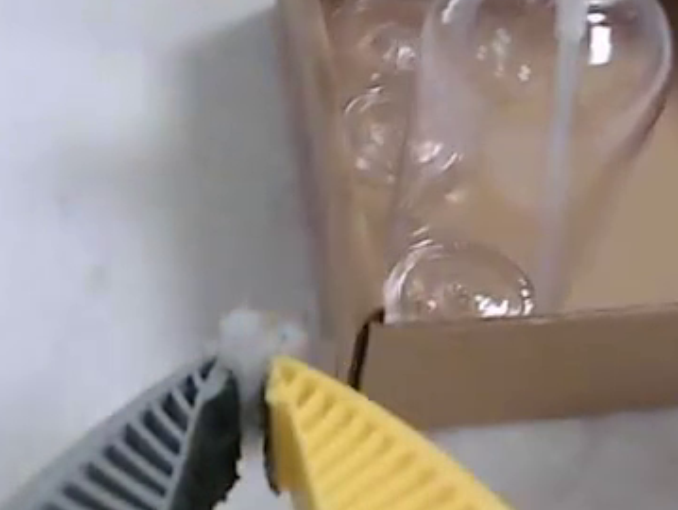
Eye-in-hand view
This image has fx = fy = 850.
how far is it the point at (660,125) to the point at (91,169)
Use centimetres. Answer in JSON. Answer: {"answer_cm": 16.6}
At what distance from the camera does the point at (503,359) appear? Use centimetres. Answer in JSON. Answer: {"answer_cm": 17.6}
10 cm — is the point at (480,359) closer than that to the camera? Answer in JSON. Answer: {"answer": false}
